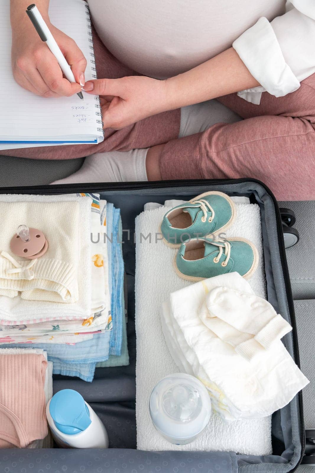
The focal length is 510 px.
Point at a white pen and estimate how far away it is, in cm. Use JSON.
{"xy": [50, 42], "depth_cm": 60.8}
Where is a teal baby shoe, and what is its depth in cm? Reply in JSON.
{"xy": [216, 259], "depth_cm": 73.3}
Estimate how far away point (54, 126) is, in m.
0.706
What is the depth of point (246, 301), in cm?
69.1
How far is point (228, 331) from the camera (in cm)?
68.0
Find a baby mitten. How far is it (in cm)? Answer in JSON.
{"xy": [243, 320], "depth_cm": 67.8}
